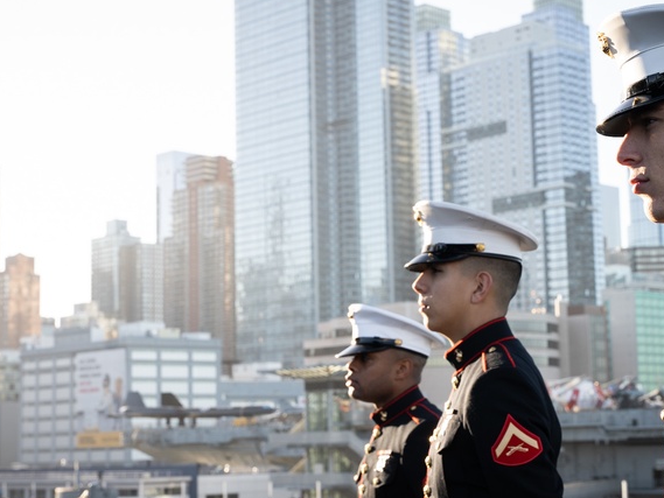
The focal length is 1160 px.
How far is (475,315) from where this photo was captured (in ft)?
20.0

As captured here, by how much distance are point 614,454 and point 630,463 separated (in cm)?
73

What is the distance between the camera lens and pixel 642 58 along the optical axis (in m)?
3.14

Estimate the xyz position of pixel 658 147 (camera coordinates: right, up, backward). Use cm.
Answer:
(88, 27, -306)

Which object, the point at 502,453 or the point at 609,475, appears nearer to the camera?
the point at 502,453

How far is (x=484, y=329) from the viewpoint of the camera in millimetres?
5956

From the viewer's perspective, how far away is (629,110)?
311 cm

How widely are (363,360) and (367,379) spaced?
5.6 inches

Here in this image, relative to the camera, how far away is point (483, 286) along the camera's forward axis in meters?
6.17

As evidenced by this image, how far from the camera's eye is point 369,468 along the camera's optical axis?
7493 millimetres

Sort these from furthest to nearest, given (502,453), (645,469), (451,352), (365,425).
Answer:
(365,425) → (645,469) → (451,352) → (502,453)

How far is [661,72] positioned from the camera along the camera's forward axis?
3056 millimetres

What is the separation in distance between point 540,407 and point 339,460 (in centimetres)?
5477

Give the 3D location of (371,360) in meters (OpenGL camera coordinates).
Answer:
(0.28, -0.79, -8.11)

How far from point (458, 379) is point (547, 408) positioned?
0.66m

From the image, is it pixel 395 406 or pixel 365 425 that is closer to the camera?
pixel 395 406

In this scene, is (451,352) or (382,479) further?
(382,479)

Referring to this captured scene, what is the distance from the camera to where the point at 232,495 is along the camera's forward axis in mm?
73725

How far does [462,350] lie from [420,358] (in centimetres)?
225

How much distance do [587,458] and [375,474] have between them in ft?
132

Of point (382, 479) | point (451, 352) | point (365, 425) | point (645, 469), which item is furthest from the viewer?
point (365, 425)

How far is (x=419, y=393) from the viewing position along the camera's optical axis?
771 cm

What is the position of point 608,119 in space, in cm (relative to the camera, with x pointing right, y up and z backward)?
(77, 36, -318)
